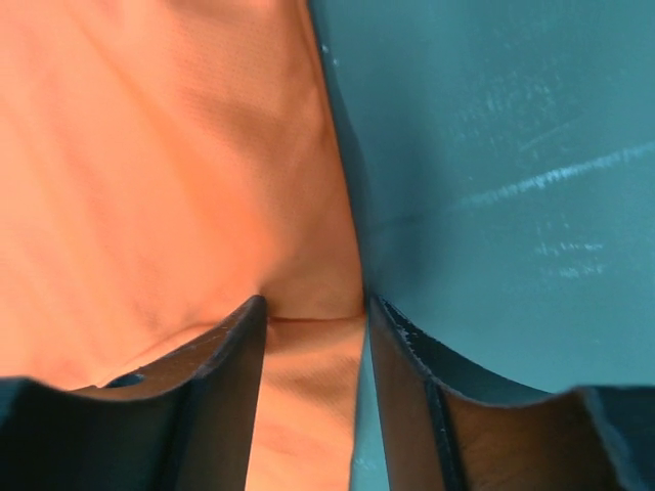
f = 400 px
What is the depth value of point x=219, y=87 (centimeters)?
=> 11.9 cm, roughly.
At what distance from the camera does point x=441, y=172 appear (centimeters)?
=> About 13.0 cm from the camera.
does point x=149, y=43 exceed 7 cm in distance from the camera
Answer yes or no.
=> yes
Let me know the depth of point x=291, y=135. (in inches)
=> Approximately 4.9 in.
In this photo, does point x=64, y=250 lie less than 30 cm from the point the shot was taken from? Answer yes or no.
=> yes
